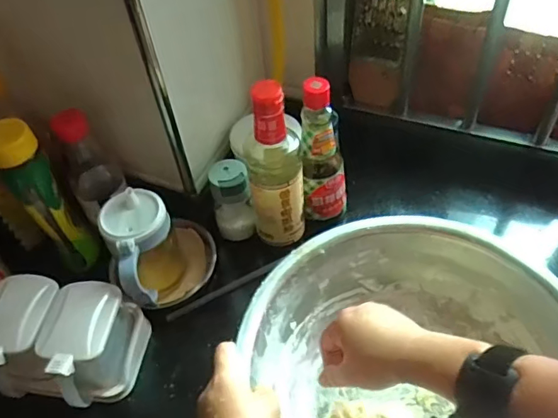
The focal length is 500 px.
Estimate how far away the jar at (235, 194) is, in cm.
67.0
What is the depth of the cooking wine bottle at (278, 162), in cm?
59.1
